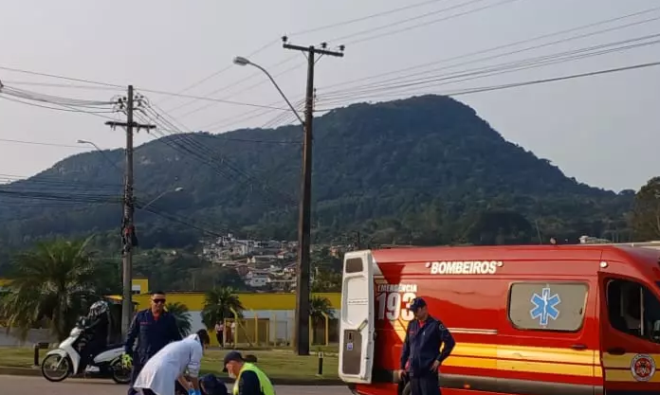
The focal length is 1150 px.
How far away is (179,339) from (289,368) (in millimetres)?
14197

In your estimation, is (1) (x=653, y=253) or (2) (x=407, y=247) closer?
(1) (x=653, y=253)

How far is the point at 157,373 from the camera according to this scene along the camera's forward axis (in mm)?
11639

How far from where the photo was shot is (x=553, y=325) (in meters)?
15.3

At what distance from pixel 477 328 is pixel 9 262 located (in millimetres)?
19881

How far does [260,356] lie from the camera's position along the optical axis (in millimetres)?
33247

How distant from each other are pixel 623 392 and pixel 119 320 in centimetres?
1657

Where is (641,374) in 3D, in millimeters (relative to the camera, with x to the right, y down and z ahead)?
(3941, 2244, 14223)

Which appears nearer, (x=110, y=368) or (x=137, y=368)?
(x=137, y=368)

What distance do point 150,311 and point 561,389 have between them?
18.2 feet

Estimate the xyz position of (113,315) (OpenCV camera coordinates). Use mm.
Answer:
(-4426, 2444, 23734)

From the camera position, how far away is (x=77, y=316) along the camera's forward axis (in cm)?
3160

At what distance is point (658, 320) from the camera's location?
14.2m

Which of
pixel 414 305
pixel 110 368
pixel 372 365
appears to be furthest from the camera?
pixel 110 368

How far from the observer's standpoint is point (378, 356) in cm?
1770

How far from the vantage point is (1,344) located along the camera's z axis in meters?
44.3

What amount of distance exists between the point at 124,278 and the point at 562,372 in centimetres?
2353

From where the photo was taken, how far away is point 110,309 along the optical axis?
900 inches

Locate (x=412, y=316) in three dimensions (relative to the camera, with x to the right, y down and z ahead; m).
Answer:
(1.18, 1.72, 16.41)

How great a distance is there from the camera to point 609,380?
1445 cm

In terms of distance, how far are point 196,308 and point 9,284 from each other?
39.4 meters

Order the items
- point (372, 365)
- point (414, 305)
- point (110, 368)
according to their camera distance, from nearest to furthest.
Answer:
point (414, 305), point (372, 365), point (110, 368)
